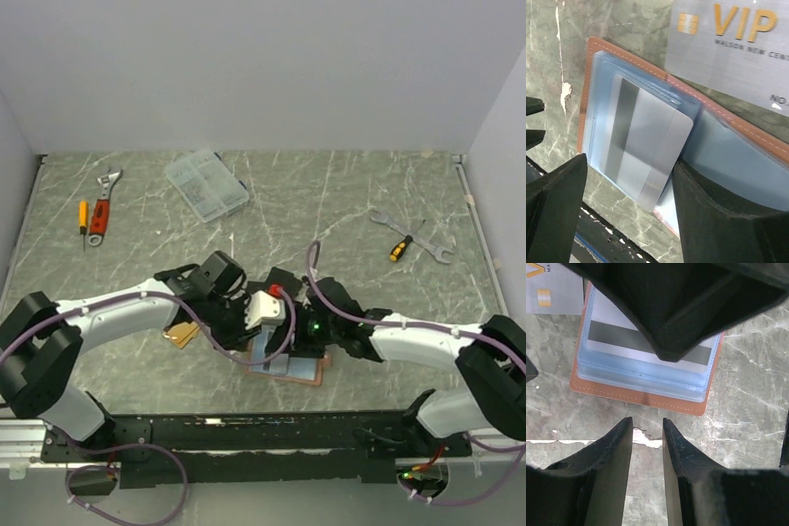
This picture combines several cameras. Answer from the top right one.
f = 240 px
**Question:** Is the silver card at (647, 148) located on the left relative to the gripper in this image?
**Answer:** no

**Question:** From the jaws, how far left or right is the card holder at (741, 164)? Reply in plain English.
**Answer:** Seen from the wrist camera, the card holder at (741, 164) is offset from the fingertips by 6 centimetres to the right.

